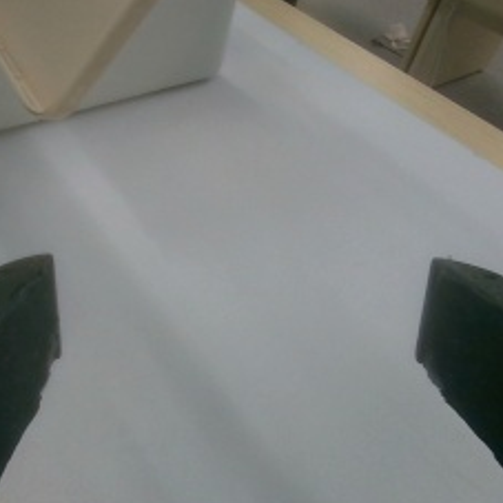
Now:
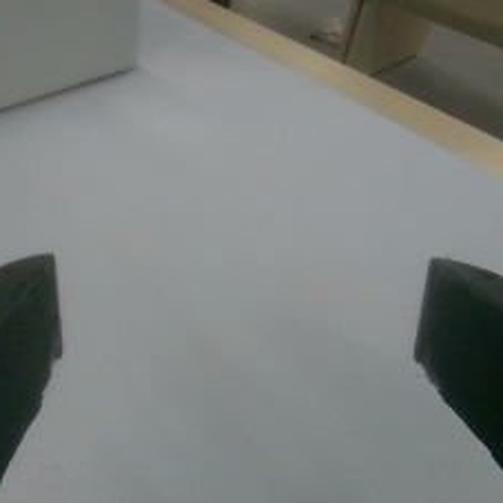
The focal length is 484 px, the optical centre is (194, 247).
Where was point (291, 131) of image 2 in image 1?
[380, 165]
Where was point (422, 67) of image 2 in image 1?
[487, 84]
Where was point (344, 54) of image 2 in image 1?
[408, 63]
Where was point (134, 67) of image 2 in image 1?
[214, 76]
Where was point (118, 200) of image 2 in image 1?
[195, 228]
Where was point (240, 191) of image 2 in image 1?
[325, 230]
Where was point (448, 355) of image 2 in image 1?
on the gripper
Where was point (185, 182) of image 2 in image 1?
[266, 214]
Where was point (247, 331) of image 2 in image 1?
[331, 399]
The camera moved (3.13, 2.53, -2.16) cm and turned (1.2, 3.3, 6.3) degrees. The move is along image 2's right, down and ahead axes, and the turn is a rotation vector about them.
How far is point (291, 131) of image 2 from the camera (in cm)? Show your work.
Same point in image 1: (380, 165)
Lens distortion: small
Corrected for the turn = (380, 165) rotated by (-1.2, -3.3, -6.3) degrees = (339, 159)
Parallax in x = 339 - 291 = 48 px
Pixels from centre = 339 - 194 = 145 px
Depth = (focal length * move right - pixels from centre * move ahead) / parallax = (484 * 3.13 - 145 * (-2.16)) / 48 = (1514.92 - (-313.2)) / 48 = 1828.12 / 48 = 38.1 cm
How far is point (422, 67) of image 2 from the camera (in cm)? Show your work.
Same point in image 1: (487, 84)
Lens distortion: small
Corrected for the turn = (487, 84) rotated by (-1.2, -3.3, -6.3) degrees = (430, 72)
Parallax in x = 430 - 422 = 8 px, too small to triangulate
Estimated depth: about 209.9 cm
